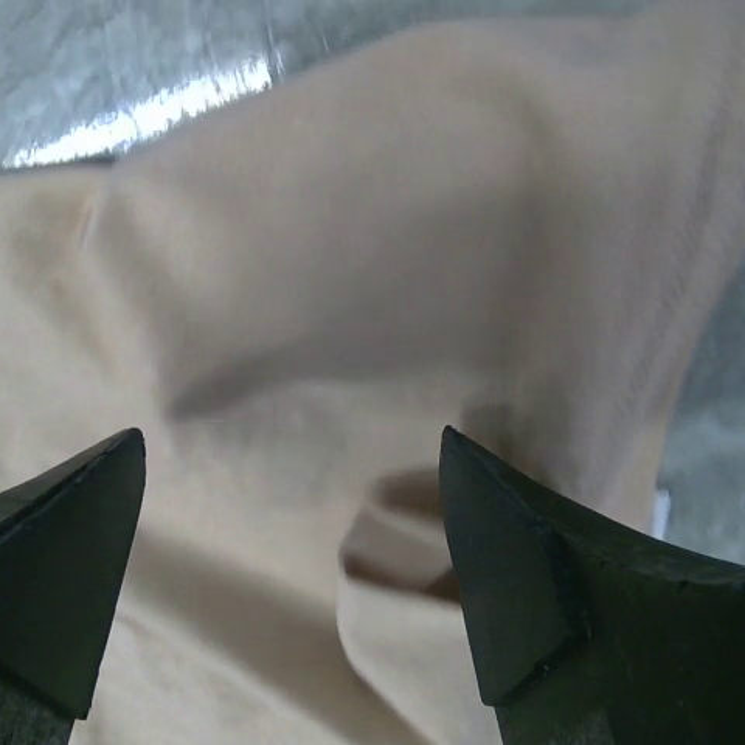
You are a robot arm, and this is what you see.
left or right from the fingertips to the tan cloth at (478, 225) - right
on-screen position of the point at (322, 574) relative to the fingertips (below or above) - below
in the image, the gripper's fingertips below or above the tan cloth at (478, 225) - below
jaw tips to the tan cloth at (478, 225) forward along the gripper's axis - 34 millimetres
